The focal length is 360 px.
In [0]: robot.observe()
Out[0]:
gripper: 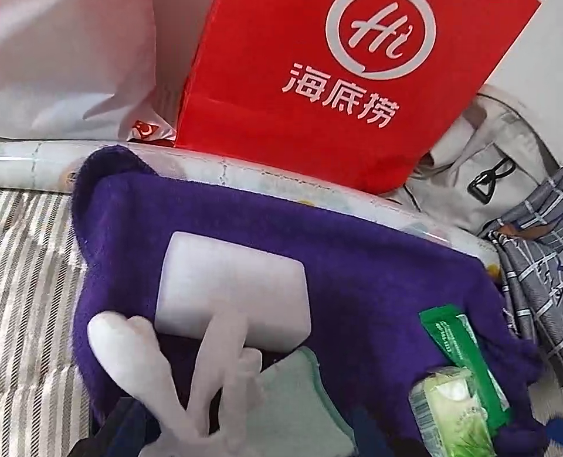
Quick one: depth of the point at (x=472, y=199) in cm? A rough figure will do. 37 centimetres.
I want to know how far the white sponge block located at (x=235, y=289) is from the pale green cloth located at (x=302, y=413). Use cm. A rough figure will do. 7 centimetres.
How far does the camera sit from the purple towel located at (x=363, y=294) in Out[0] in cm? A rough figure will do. 26 centimetres.
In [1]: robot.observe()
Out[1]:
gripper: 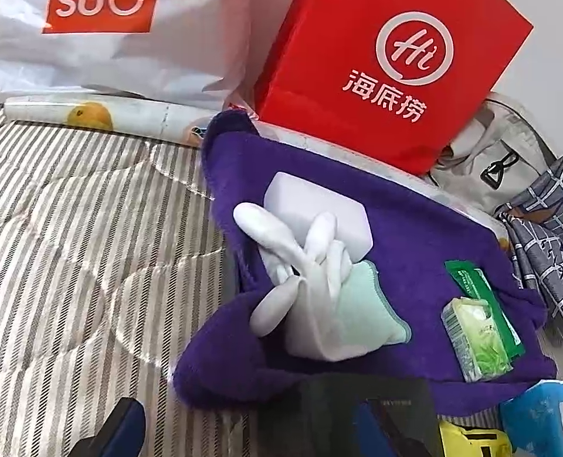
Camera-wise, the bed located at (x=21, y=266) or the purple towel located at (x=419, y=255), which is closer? The bed.
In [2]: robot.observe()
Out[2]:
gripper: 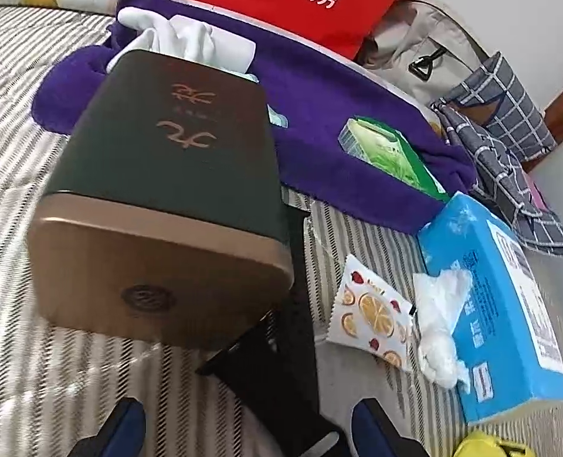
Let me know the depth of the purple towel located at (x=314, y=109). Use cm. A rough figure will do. 33 centimetres.
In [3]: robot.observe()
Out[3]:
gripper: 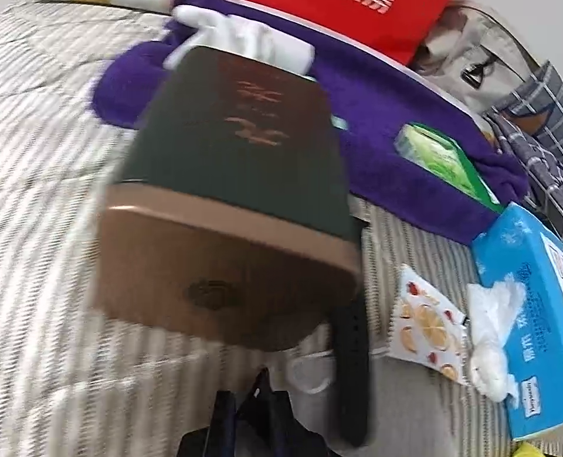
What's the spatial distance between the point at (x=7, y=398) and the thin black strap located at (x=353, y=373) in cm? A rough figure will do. 14 centimetres.
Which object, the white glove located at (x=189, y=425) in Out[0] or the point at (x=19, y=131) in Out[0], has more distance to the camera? The point at (x=19, y=131) in Out[0].
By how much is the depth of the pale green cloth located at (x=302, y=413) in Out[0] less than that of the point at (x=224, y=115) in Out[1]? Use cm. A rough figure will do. 10 centimetres.
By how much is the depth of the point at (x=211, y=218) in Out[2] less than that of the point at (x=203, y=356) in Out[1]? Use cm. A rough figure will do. 6 centimetres.
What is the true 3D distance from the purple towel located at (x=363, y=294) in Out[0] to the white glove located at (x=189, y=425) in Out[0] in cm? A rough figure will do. 18 centimetres.
